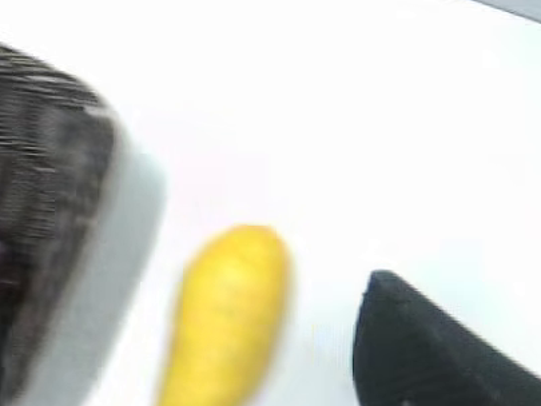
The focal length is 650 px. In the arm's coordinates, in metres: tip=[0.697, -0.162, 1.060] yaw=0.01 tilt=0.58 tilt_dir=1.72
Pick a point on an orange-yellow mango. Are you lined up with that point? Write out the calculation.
Orange-yellow mango: at (226, 322)
Going straight down, the gripper lands at: (209, 303)
Error right in the picture ≈ 0.009 m
Error up in the picture ≈ -0.009 m
Picture right, in the arm's axes = (cos(yaw), sin(yaw)) = (cos(0.01), sin(0.01)) = (1.000, 0.010)
Picture up, in the arm's axes = (-sin(yaw), cos(yaw)) = (-0.010, 1.000)
Move = error right × picture right + error up × picture up = 0.009 × (1.000, 0.010) + (-0.009) × (-0.010, 1.000) = (0.009, -0.009) m
New position = tip + move = (0.697, -0.162) + (0.009, -0.009) = (0.706, -0.171) m
Distance to move = √(0.009² + (-0.009)²) = 0.013 m
Lined up (within 0.02 m)? 0.013 < 0.02, so yes
